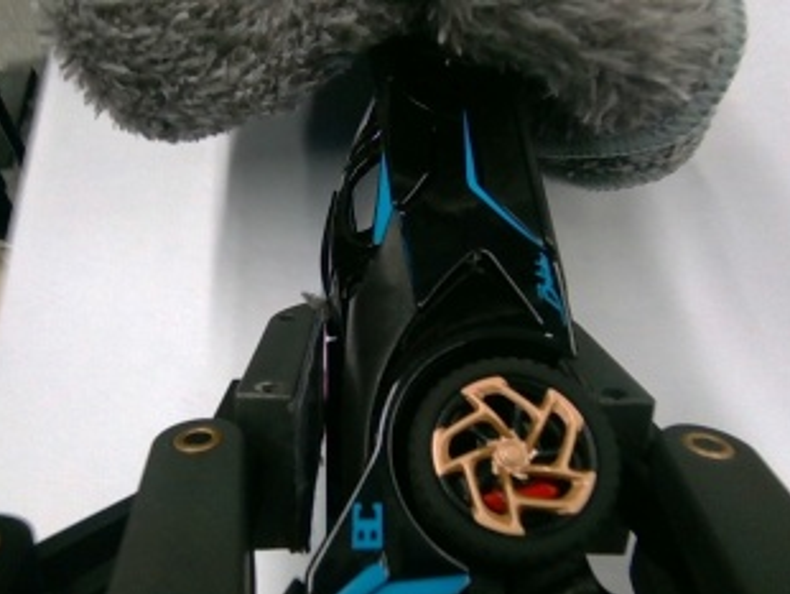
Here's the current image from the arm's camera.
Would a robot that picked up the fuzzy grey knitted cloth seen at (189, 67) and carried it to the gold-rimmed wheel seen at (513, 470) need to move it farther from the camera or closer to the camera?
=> closer
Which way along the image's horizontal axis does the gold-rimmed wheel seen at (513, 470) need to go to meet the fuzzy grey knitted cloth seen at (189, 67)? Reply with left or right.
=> left
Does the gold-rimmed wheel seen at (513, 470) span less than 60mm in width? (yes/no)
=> yes
